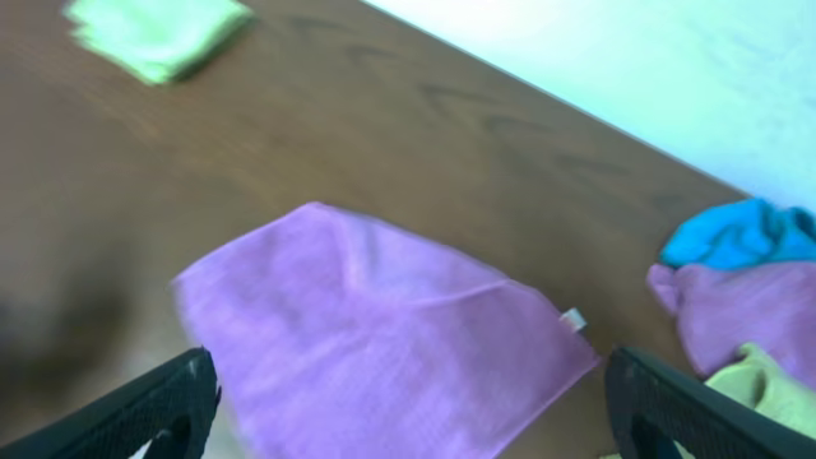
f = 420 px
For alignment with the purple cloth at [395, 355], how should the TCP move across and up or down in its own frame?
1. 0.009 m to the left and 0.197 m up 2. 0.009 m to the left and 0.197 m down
2
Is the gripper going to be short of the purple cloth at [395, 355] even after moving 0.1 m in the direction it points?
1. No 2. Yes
2
